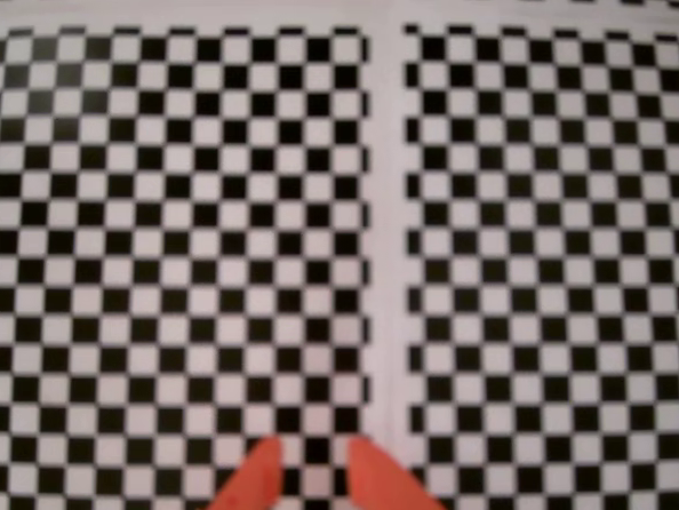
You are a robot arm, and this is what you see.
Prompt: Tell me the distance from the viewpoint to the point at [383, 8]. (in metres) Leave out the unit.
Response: 0.096

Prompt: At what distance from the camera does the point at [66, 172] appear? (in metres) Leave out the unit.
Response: 0.090

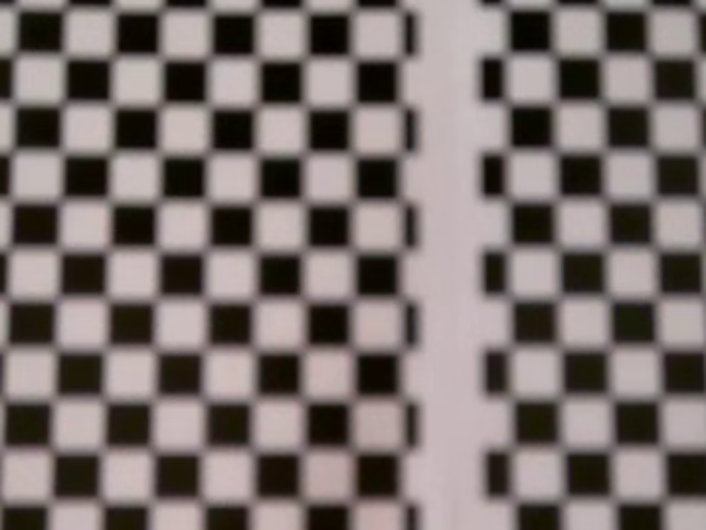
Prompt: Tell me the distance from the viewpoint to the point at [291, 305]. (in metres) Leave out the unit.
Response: 0.091

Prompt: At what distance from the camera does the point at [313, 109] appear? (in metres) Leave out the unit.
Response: 0.094

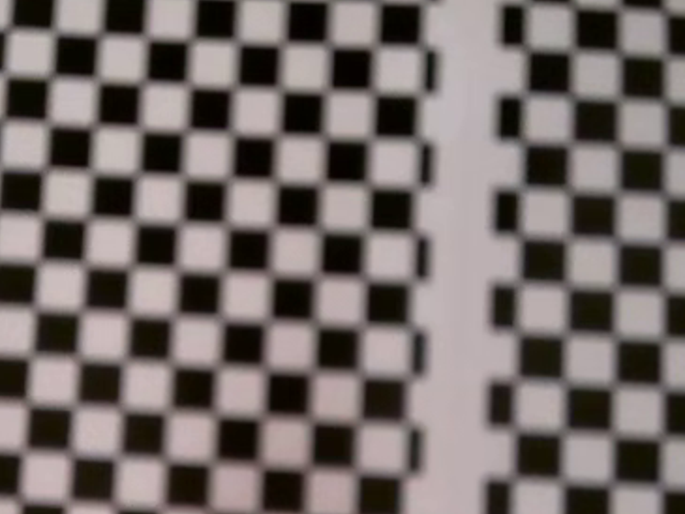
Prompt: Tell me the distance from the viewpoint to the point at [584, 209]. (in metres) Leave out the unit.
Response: 0.097

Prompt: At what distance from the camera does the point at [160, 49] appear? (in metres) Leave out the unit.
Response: 0.093

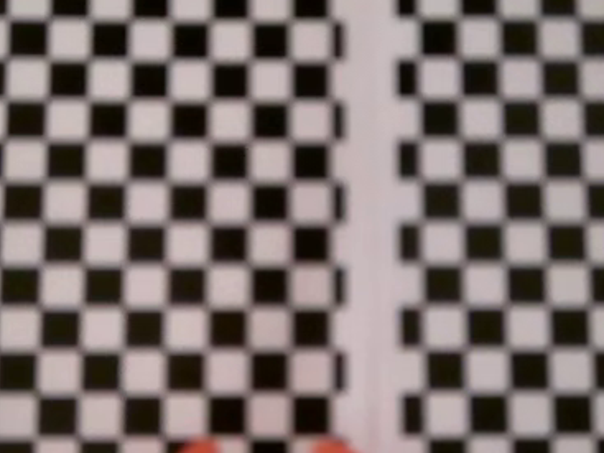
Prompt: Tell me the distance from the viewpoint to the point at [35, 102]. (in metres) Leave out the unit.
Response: 0.089

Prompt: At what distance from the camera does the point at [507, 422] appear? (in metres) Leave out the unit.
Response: 0.092

